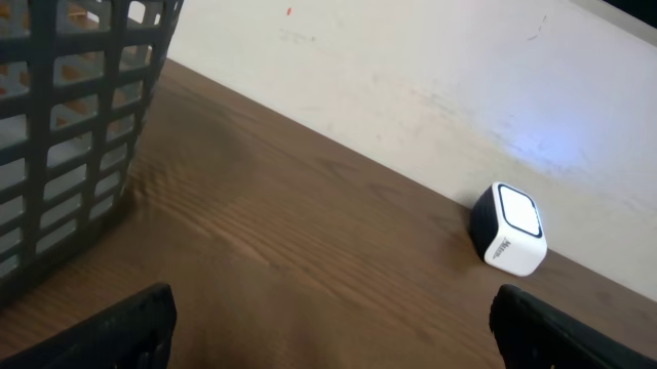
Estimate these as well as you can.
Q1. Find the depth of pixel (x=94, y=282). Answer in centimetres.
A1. It's about 23.7cm away.

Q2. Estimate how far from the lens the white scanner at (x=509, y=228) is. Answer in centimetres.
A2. I'd say 46.7cm.

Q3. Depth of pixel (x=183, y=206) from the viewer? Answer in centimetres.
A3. I'd estimate 33.0cm.

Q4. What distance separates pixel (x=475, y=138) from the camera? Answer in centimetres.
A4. Approximately 56.5cm.

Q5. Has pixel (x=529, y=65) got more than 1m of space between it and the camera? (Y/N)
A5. N.

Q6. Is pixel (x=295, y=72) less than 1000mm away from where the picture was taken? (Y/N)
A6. Y.

